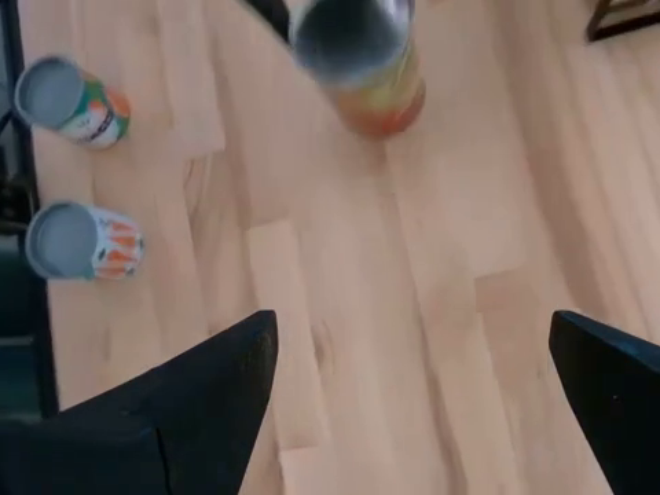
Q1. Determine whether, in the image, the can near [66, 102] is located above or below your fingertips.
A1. The can near [66, 102] appears above the fingertips in the image.

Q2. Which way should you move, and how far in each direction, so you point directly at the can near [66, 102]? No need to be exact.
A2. Go 27 centimeters left and 4 centimeters up.

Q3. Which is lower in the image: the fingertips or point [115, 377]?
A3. In the image, point [115, 377] appears lower than the fingertips.

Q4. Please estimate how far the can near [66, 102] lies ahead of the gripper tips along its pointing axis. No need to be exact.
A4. Close to 29 centimeters.

